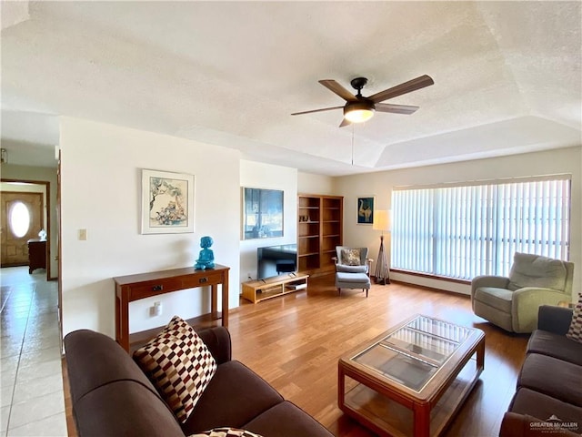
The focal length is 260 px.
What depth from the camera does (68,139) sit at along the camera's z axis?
8.38 feet

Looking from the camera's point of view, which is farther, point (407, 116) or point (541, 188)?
point (541, 188)

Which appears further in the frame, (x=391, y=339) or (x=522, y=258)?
(x=522, y=258)

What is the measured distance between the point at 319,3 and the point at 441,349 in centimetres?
264

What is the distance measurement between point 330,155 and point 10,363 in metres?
4.44

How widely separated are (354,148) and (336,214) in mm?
2450

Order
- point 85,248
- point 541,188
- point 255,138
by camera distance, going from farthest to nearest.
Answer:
point 541,188, point 255,138, point 85,248

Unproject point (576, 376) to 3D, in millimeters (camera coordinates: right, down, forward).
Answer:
(1731, 958, 1559)

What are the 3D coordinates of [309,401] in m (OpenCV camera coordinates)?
(0.14, 1.41, 1.99)

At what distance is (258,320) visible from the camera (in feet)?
11.3

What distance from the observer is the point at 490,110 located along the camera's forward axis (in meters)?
2.78

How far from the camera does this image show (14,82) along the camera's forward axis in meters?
1.95

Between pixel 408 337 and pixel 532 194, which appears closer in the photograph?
pixel 408 337

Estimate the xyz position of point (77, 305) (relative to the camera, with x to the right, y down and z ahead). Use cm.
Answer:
(-218, 89, 262)

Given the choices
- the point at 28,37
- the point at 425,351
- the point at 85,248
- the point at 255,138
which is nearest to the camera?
the point at 28,37

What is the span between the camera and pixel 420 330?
2535 millimetres

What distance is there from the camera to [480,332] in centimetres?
232

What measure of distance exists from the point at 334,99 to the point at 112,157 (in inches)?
96.3

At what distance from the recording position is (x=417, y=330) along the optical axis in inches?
99.7

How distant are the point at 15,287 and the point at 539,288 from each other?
8373 mm

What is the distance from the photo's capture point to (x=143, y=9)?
144 centimetres

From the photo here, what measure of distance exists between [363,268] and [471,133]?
8.96 feet

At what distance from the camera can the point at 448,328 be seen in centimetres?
253
